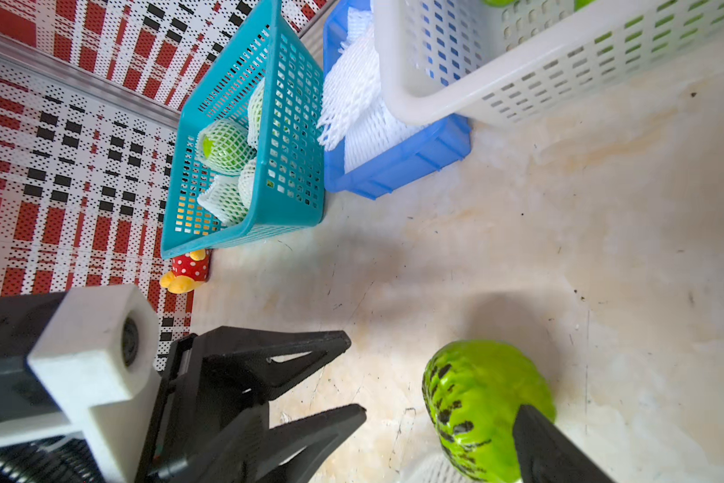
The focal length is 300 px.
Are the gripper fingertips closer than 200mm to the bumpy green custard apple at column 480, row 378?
yes
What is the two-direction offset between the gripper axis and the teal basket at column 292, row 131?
left 105mm; up 60mm
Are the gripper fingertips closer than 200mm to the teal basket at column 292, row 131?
no
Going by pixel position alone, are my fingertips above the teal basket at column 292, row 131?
no
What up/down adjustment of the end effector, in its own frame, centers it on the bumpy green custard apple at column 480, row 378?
down 37mm
